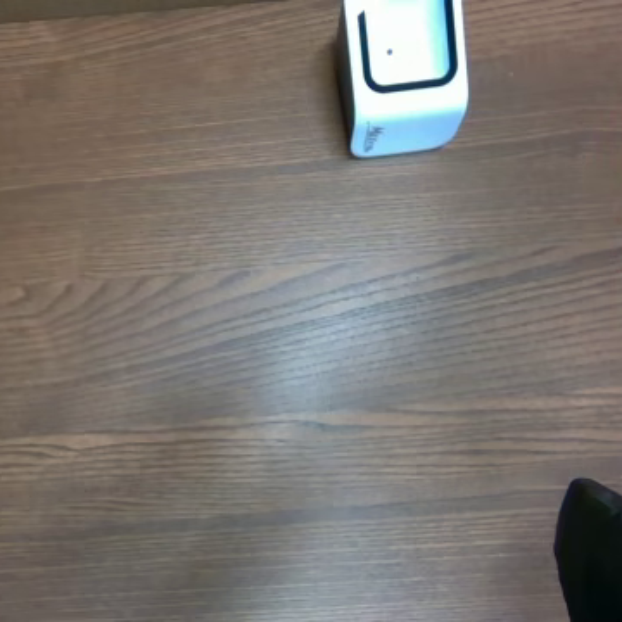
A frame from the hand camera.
| the small white box scanner at x=401, y=35 z-depth | 0.43 m |
| L/R of the small white box scanner at x=401, y=35 w.r.t. gripper | right |
| up-down alignment to the small white box scanner at x=401, y=35, tool frame | 0.08 m up |
